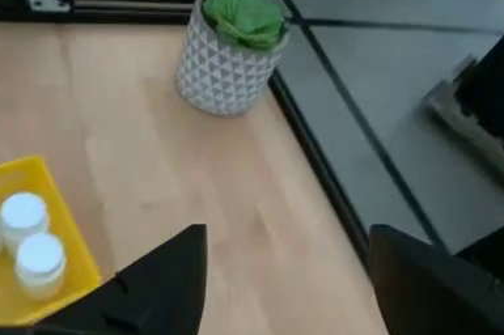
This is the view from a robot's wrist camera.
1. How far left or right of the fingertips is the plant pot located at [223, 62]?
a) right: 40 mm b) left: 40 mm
b) left: 40 mm
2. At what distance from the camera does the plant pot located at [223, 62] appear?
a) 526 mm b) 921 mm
a) 526 mm
